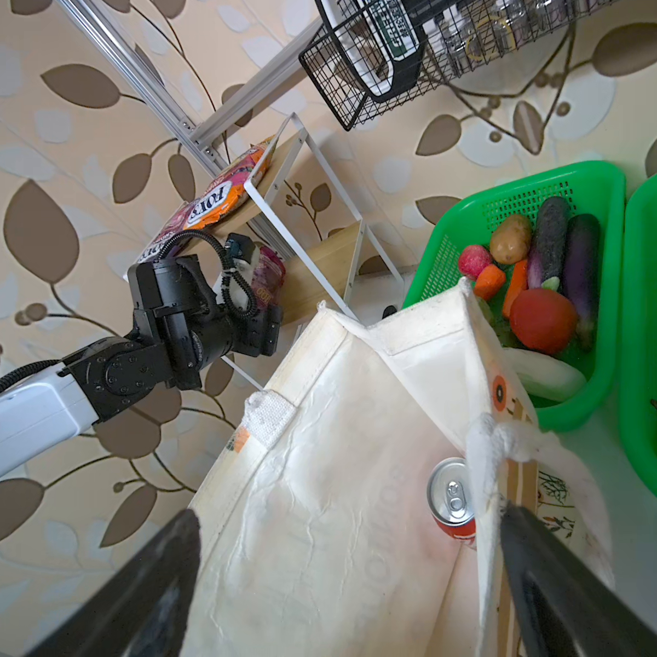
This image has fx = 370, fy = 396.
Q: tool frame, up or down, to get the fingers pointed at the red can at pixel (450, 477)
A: down
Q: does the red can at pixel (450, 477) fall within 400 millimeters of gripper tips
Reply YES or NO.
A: YES
